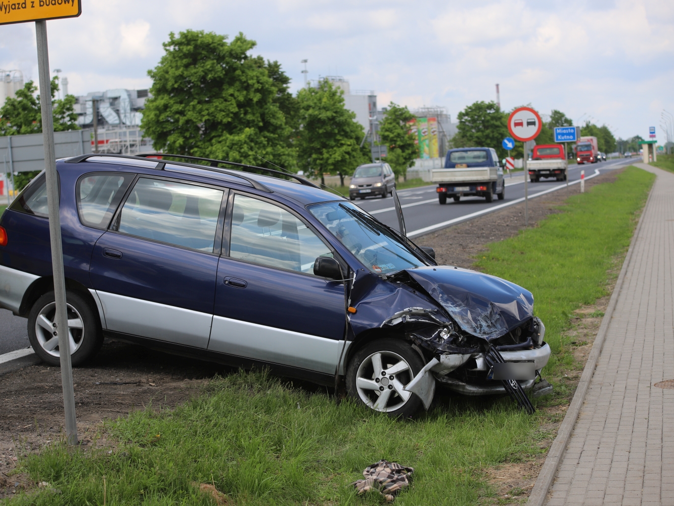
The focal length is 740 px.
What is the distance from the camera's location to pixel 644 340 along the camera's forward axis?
7.44m

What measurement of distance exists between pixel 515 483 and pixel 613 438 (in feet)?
3.28

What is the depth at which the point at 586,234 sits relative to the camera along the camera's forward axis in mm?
17011

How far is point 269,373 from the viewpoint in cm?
542

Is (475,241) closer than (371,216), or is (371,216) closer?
(371,216)

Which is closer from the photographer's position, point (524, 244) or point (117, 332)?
point (117, 332)

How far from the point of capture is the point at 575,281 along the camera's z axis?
36.0ft

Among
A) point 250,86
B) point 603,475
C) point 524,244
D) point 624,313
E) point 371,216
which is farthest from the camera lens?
point 250,86

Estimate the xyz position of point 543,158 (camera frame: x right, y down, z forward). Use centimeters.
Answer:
(1643, -749, 5912)

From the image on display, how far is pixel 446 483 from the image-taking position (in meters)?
3.95

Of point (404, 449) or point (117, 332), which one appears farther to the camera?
point (117, 332)

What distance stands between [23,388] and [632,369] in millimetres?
4942

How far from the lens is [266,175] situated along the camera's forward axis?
658 centimetres

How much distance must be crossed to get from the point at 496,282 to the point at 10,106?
32.8 m

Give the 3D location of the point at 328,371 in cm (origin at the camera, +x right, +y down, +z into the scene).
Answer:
(-6, 82, 514)

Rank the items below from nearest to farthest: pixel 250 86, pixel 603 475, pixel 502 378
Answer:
pixel 603 475, pixel 502 378, pixel 250 86

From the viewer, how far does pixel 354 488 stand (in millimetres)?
3896

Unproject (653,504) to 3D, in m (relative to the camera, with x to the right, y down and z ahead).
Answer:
(1.57, 1.25, 3.69)

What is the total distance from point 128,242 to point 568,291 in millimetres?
6512

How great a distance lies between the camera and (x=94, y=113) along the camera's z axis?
115 ft

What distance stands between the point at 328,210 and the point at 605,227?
47.8ft

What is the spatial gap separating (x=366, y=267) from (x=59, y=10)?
8.46ft

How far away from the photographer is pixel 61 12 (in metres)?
3.76
